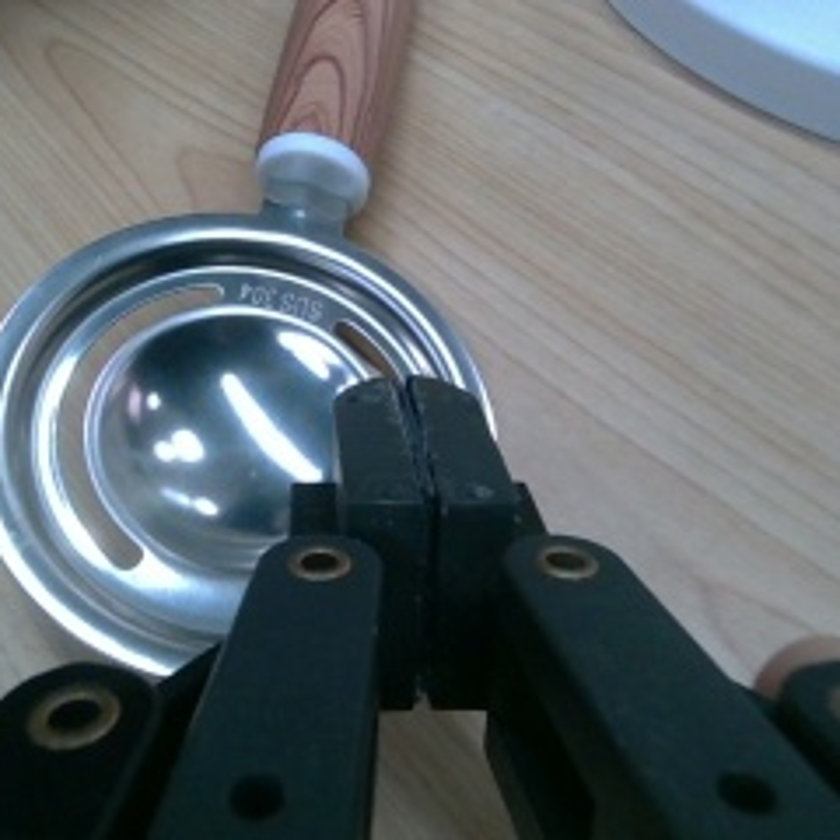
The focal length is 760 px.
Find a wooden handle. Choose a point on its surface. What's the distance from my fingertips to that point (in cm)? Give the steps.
Where the fingertips would meet: at (415, 464), depth: about 11.2 cm
Wooden handle: at (334, 89), depth: about 13.9 cm
Forward = object depth - fingertip depth = 13.9 - 11.2 = 2.7 cm
Right of the fingertips: about -1.3 cm
Down from the fingertips: about -6.7 cm
Distance = sqrt(forward^2 + right^2 + down^2) = sqrt(2.7^2 + (-1.3)^2 + (-6.7)^2) = 7.3 cm
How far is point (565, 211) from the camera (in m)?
0.138
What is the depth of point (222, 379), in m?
0.108
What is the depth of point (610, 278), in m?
0.130
